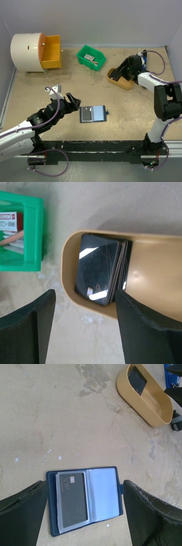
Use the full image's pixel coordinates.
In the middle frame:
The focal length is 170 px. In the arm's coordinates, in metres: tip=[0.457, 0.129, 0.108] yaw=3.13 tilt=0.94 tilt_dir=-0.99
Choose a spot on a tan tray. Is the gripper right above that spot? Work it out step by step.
Tan tray: pixel (173, 280)
Where the gripper would land: (123, 279)
Error right in the picture ≈ 0.057 m
Error up in the picture ≈ 0.004 m
Picture right, in the arm's axes = (cos(yaw), sin(yaw)) = (cos(3.13), sin(3.13)) = (-1.000, 0.012)
Picture up, in the arm's axes = (-sin(yaw), cos(yaw)) = (-0.012, -1.000)
Move = error right · picture right + error up · picture up = 0.057 · (-1.000, 0.012) + 0.004 · (-0.012, -1.000) = (-0.057, -0.003) m
Goal = tip + move = (0.457, 0.129) + (-0.057, -0.003) = (0.400, 0.126) m
Length of the move = √((-0.057)² + (-0.003)²) = 0.057 m
Lined up (within 0.02 m)? 0.057 ≥ 0.02, so no
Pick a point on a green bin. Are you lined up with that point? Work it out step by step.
Green bin: pixel (33, 231)
Where the gripper would land: (123, 279)
Error right in the picture ≈ -0.146 m
Error up in the picture ≈ 0.067 m
Picture right, in the arm's axes = (cos(yaw), sin(yaw)) = (cos(3.13), sin(3.13)) = (-1.000, 0.012)
Picture up, in the arm's axes = (-sin(yaw), cos(yaw)) = (-0.012, -1.000)
Move = error right · picture right + error up · picture up = -0.146 · (-1.000, 0.012) + 0.067 · (-0.012, -1.000) = (0.145, -0.069) m
Goal = tip + move = (0.457, 0.129) + (0.145, -0.069) = (0.602, 0.060) m
Length of the move = √(0.145² + (-0.069)²) = 0.161 m
Lined up (within 0.02 m)? 0.161 ≥ 0.02, so no
